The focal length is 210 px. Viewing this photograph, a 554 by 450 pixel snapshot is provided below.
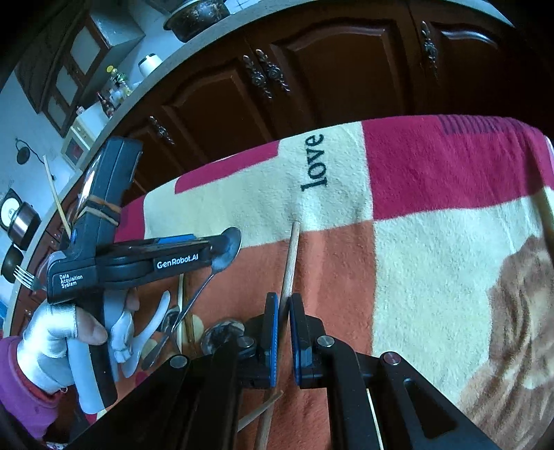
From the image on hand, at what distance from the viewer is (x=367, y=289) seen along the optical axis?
13.9 cm

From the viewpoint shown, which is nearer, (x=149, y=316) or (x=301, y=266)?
(x=301, y=266)

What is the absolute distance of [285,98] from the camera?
0.461 m

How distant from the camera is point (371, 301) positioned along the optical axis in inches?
5.28

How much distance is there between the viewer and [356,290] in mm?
143

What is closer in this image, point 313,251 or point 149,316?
point 313,251

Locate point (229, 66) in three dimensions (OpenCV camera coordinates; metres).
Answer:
(-0.129, -0.461, 0.392)

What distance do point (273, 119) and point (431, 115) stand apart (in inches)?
18.94

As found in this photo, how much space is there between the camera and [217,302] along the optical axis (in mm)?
190

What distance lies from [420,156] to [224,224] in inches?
8.06

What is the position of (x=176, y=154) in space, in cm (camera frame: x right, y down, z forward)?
(-38.8, -34.2, 68.5)

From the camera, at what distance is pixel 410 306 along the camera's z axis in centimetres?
11.9

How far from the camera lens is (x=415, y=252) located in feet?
0.434

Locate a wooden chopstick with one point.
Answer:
[289,263]

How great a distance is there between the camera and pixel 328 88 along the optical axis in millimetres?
412

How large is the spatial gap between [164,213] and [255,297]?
19.9 centimetres

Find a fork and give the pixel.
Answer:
(24,277)

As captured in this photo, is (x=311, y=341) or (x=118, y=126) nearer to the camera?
(x=311, y=341)

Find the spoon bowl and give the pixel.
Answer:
(228, 246)

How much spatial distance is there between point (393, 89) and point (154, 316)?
2.129ft
